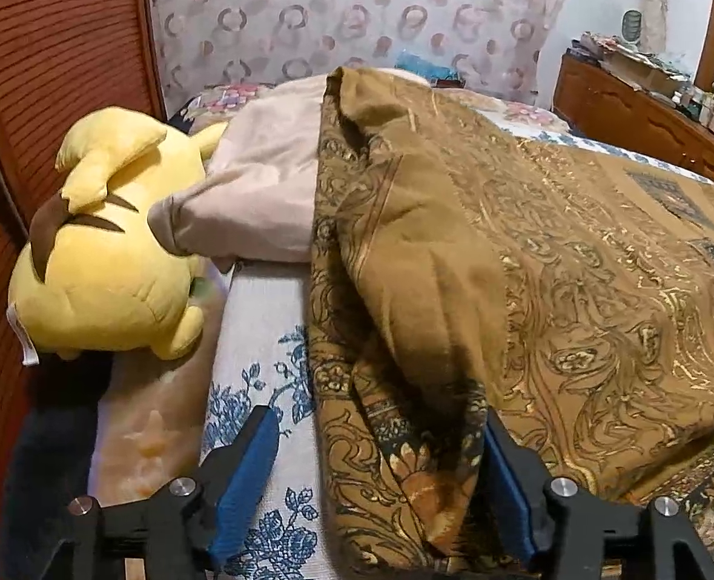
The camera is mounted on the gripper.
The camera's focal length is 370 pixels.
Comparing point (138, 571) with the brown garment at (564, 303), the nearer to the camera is the brown garment at (564, 303).
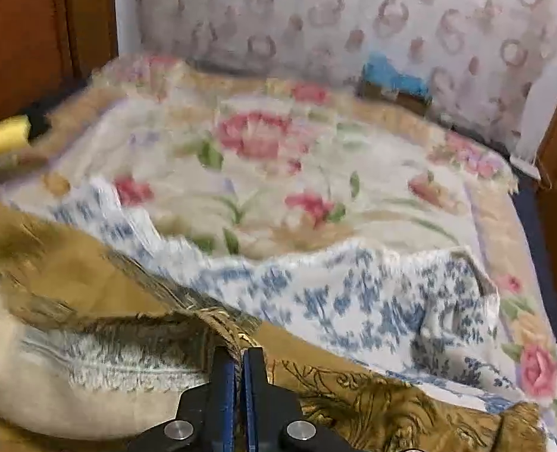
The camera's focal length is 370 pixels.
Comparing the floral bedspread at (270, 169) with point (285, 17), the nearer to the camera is the floral bedspread at (270, 169).
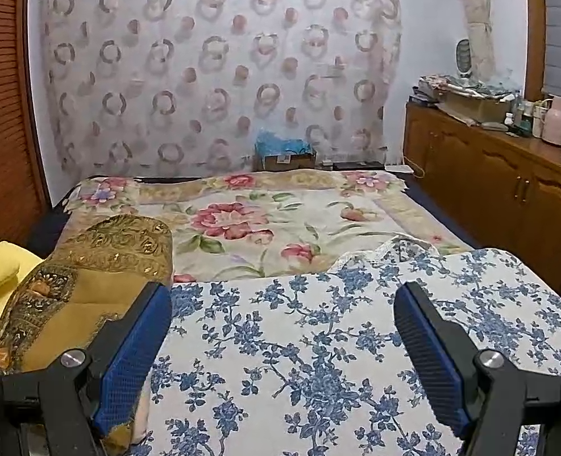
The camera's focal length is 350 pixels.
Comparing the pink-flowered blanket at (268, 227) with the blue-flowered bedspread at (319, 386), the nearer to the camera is the blue-flowered bedspread.
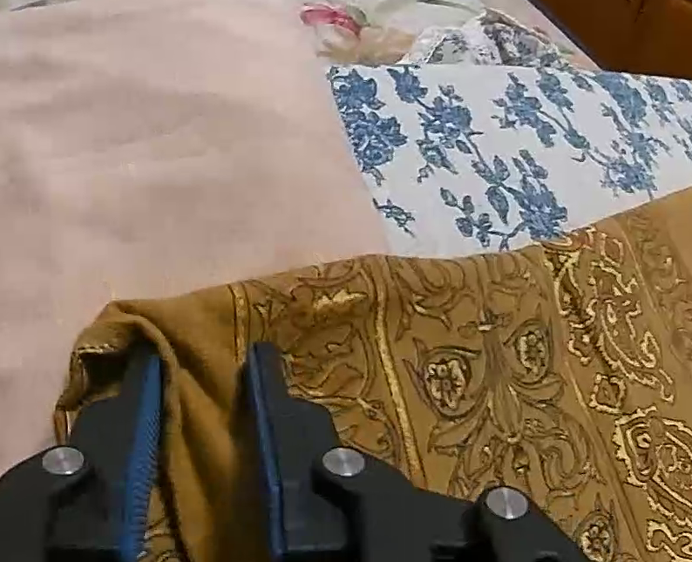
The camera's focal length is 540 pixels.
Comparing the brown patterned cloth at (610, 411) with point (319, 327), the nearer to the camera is point (319, 327).
